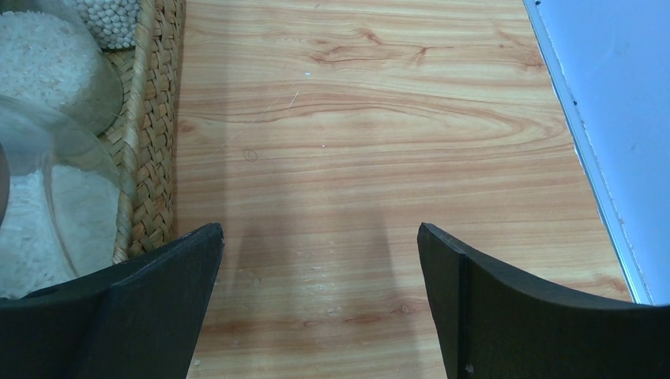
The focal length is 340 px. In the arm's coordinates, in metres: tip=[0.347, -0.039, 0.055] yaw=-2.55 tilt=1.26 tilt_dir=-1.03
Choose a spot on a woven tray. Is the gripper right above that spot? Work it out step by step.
Woven tray: pixel (136, 140)
Going straight down, the gripper lands at: (309, 250)
Gap right in the picture ≈ -0.078 m
Gap up in the picture ≈ 0.032 m
Picture right, in the arm's axes = (cos(yaw), sin(yaw)) = (cos(-2.55), sin(-2.55)) = (-0.830, -0.558)
Picture up, in the arm's axes = (-sin(yaw), cos(yaw)) = (0.558, -0.830)
Move = gap right × picture right + gap up × picture up = -0.078 × (-0.830, -0.558) + 0.032 × (0.558, -0.830) = (0.083, 0.017) m
Goal = tip + move = (0.347, -0.039) + (0.083, 0.017) = (0.430, -0.022) m
Distance to move = √(0.083² + 0.017²) = 0.085 m
Lined up (within 0.02 m)? 0.085 ≥ 0.02, so no
